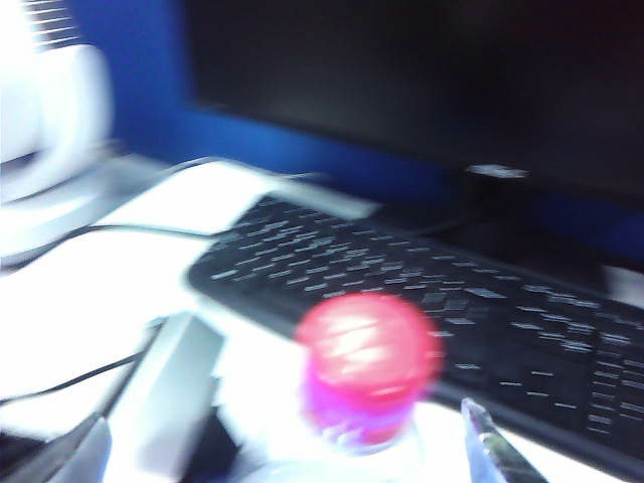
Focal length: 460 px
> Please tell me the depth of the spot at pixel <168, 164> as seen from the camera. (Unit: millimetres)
751 mm
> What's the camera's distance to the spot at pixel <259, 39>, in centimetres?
38.6 cm
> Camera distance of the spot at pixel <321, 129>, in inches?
16.1 in
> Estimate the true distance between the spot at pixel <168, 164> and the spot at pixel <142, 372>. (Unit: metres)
0.654 m
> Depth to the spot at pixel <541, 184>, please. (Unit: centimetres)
34.8 cm
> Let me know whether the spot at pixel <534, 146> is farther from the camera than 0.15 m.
yes
